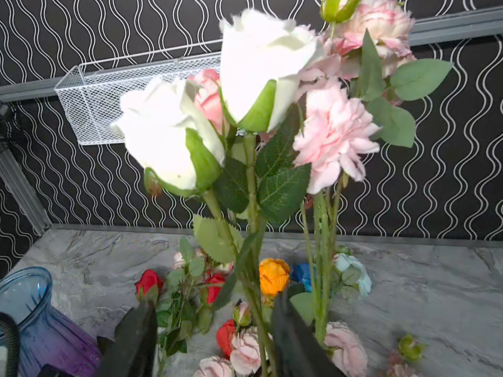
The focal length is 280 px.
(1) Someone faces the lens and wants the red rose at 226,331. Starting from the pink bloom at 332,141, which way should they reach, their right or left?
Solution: right
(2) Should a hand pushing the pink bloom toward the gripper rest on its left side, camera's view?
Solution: no
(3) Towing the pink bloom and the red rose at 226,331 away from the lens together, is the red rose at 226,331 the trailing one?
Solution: no
